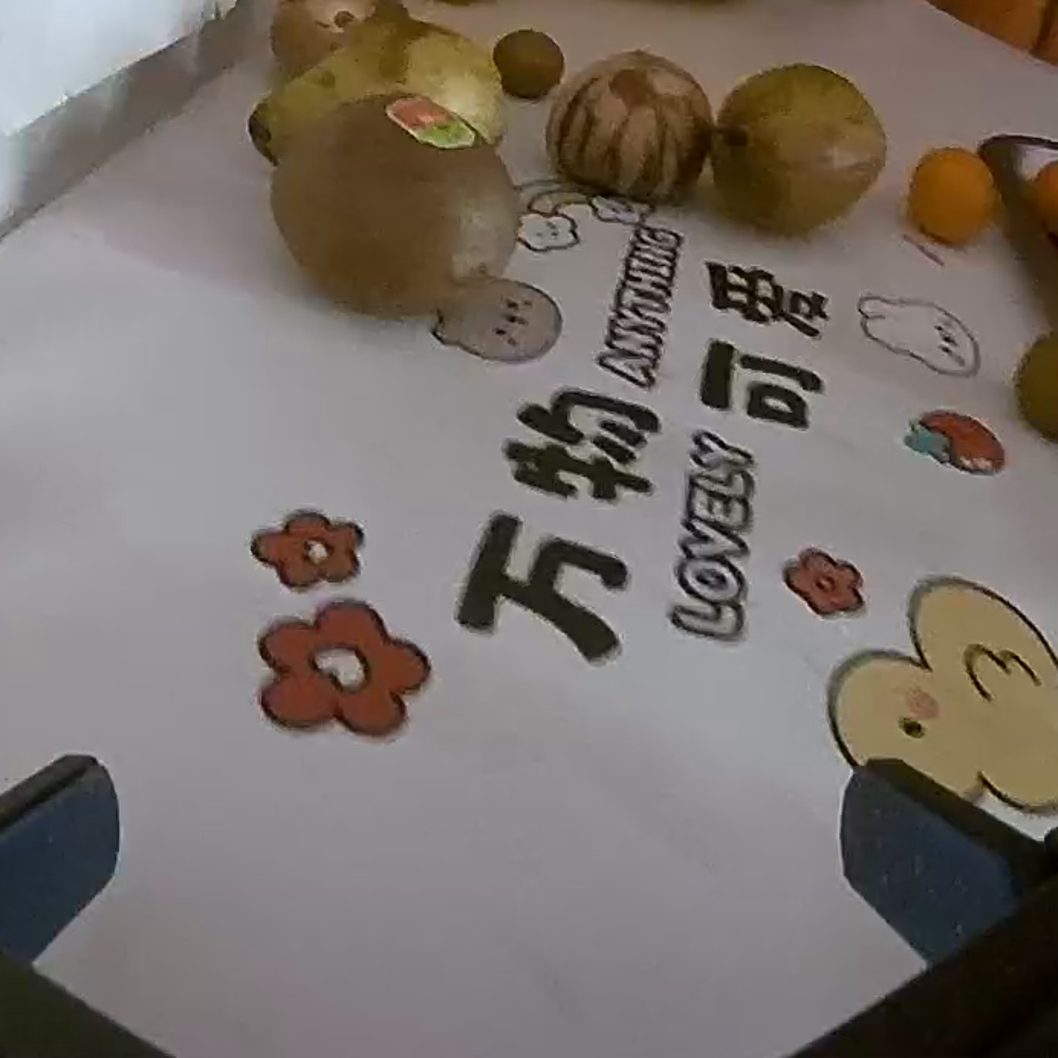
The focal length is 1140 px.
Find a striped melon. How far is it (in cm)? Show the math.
Location: (626, 126)
Edge pixels: (554, 104), (708, 142)
Apparent span = sqrt((708 - 554)**2 + (142 - 104)**2) = 159 px
Actual span ~ 5.0 cm
Depth = focal length * actual span / apparent span = 1140 * 5.0 / 159 = 35.8 cm
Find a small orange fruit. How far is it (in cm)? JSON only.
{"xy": [948, 202], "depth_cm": 36.6}
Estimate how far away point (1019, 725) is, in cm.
21.4
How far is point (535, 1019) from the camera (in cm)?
15.7
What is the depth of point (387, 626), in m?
0.211
